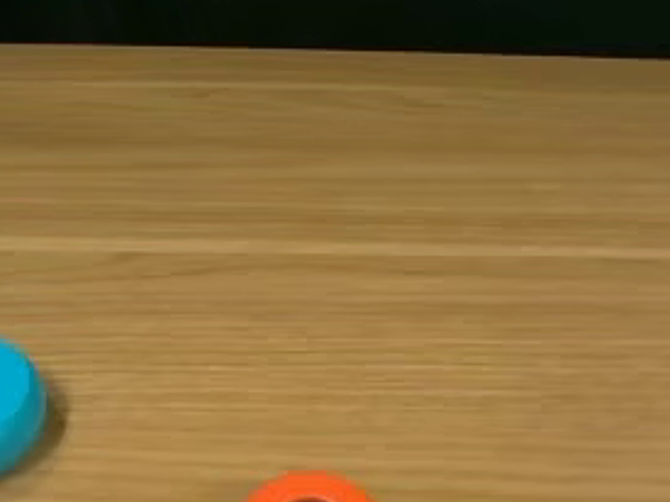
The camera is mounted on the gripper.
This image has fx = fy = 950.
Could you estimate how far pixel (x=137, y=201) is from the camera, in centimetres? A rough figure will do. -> Roughly 44cm
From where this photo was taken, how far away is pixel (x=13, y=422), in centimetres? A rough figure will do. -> Roughly 29cm
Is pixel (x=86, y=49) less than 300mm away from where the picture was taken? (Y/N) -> N
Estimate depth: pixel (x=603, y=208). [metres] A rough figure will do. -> Roughly 0.47m
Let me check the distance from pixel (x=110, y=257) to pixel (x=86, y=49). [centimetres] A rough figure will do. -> Roughly 24cm
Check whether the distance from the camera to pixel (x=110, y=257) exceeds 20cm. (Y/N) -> Y
